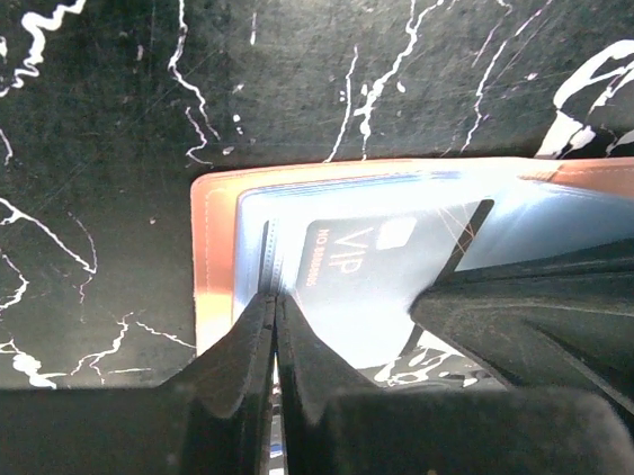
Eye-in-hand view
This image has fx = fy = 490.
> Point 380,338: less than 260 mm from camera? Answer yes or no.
yes
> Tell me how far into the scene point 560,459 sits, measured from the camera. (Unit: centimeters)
3.2 cm
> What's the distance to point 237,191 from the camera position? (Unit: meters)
0.121 m
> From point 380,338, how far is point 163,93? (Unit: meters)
0.125 m
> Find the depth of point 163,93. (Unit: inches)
3.7 in
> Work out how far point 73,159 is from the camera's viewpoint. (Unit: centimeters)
10.1 cm
